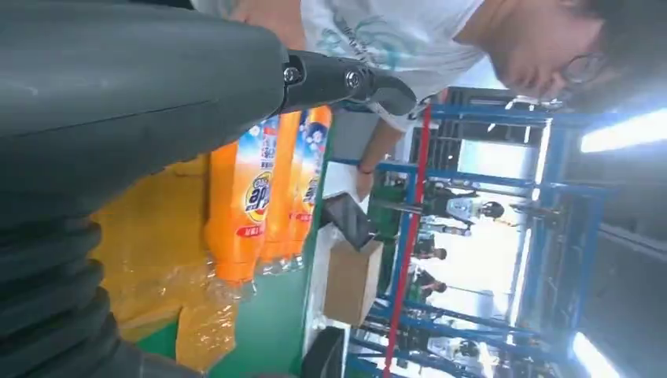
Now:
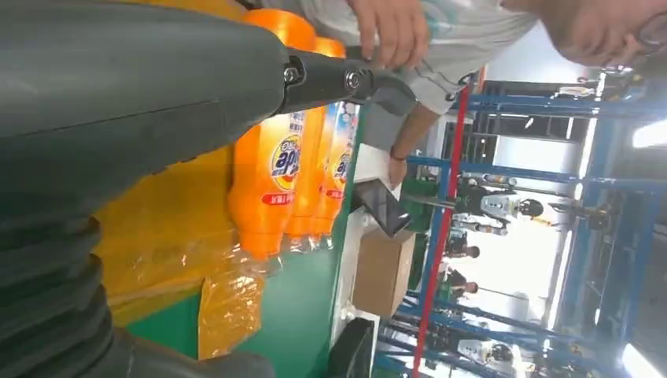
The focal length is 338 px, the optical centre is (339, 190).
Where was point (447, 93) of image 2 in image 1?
[409, 113]
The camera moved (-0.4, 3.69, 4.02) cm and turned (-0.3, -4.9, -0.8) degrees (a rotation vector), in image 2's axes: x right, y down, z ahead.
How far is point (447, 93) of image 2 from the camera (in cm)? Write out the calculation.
In image 1: (409, 113)
Lens distortion: small
Without the rotation = (409, 113) rotated by (0.3, 4.9, 0.8) degrees = (441, 111)
Parallax in y = 111 - 93 = 18 px
Pixels from centre = 111 - 190 = -79 px
Depth = (focal length · move down - pixels from centre · move ahead) / parallax = (338 · 3.69 - (-79) · 4.02) / 18 = (1247.22 - (-317.58)) / 18 = 1564.8 / 18 = 86.9 cm
